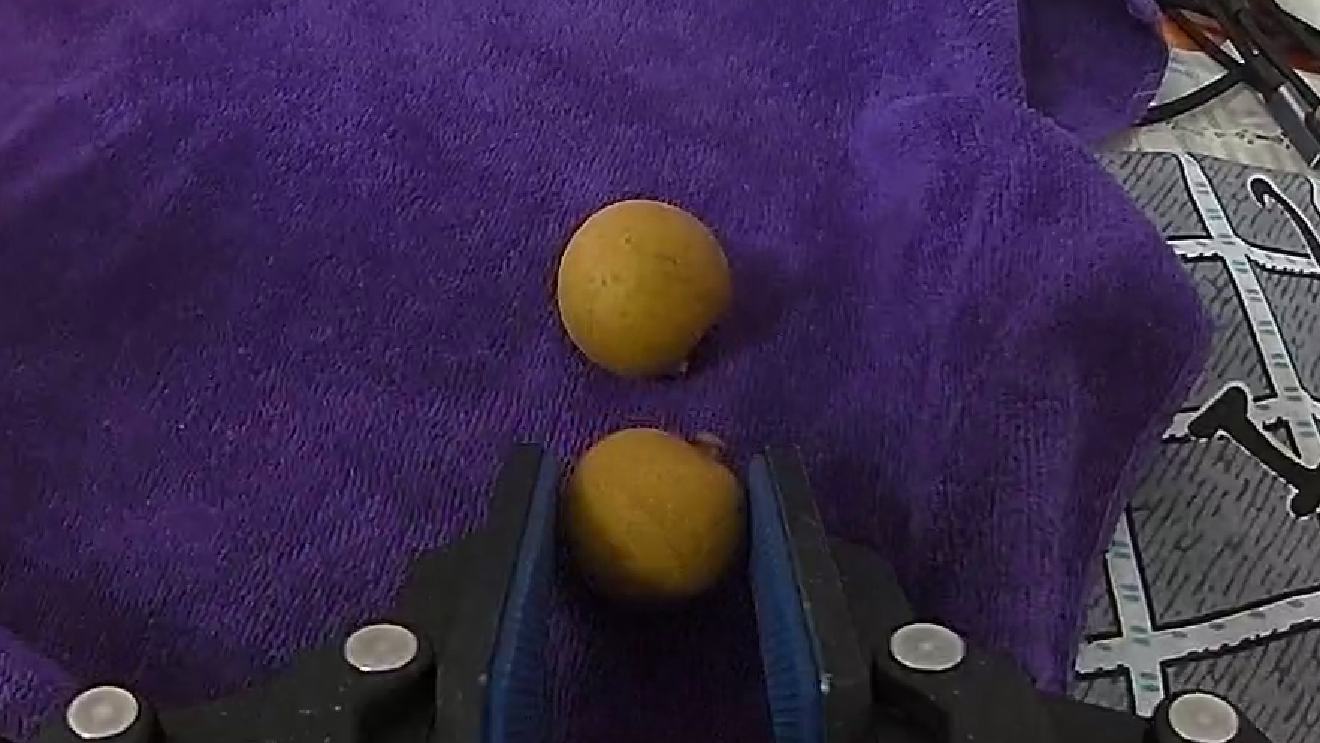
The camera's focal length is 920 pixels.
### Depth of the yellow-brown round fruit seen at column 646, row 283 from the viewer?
It's about 13.6 cm away.

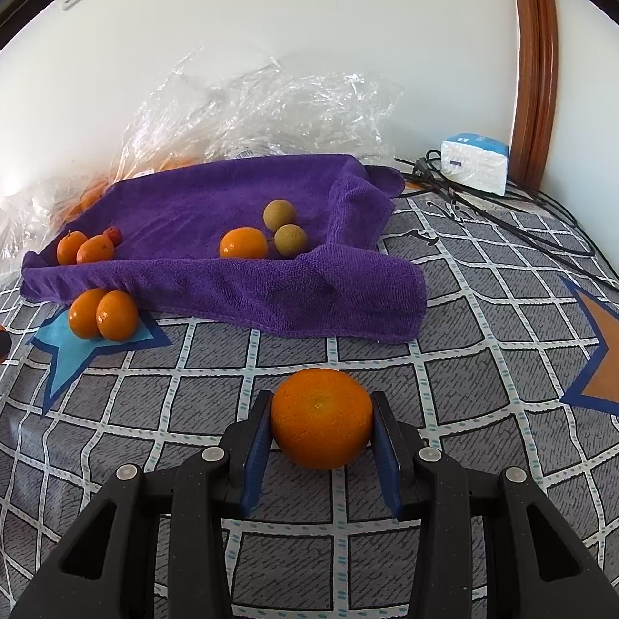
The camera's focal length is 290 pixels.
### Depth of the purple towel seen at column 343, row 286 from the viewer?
It's about 14.1 cm away.

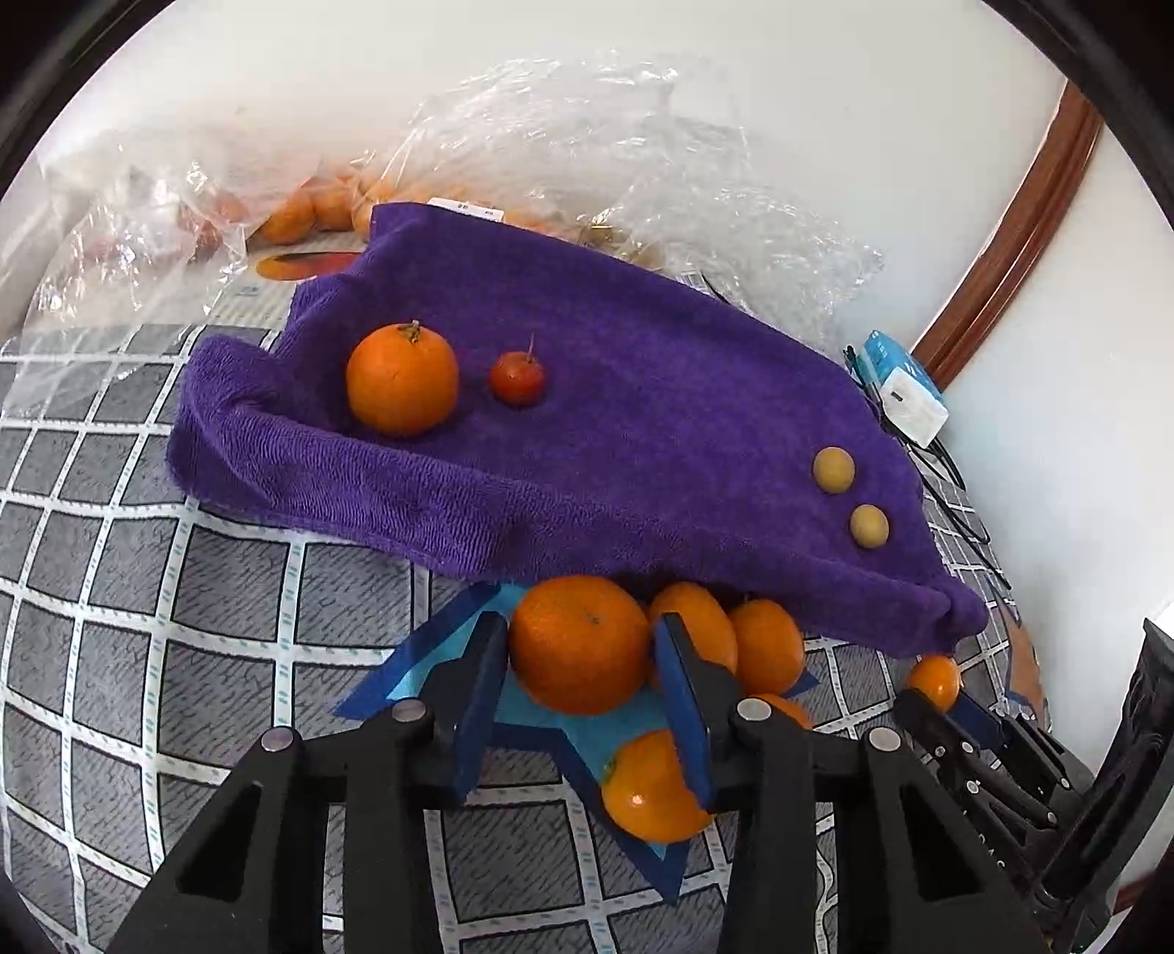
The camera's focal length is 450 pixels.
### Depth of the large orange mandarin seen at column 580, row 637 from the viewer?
It's about 11.1 cm away.

